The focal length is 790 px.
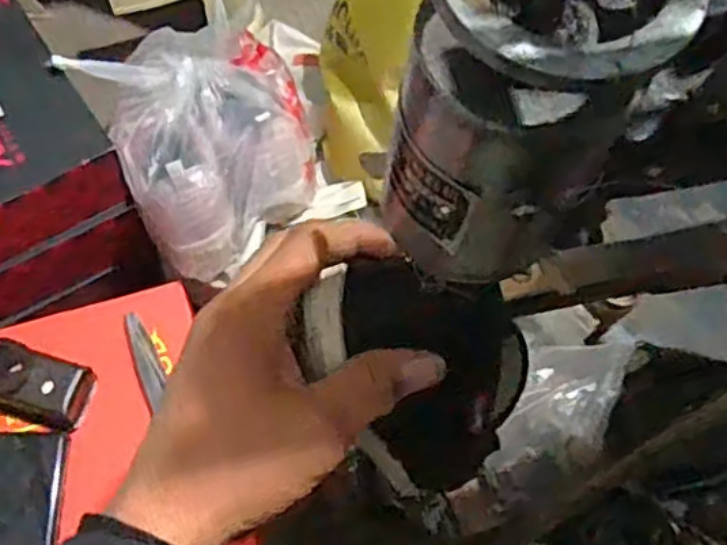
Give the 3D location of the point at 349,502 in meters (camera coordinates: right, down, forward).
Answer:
(-0.013, 0.204, 0.700)

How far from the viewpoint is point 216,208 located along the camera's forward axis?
61.8 centimetres

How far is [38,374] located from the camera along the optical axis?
57.5cm

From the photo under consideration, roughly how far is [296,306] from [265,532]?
1.340 ft

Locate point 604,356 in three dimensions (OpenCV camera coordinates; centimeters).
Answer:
(20.3, 7.2, 68.6)

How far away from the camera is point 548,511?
2.148 ft

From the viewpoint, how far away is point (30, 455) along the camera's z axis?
0.578 meters

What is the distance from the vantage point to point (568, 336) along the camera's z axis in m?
0.685

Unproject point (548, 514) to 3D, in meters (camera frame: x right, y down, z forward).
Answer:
(0.149, 0.198, 0.655)

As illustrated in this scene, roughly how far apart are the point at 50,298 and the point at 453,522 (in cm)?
38.9

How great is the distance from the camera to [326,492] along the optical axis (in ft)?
2.291

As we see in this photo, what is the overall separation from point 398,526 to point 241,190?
32.4cm

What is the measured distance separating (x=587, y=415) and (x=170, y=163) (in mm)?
387

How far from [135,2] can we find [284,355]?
589 millimetres

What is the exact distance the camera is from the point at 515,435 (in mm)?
658

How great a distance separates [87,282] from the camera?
2.249 ft

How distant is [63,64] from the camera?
593 mm
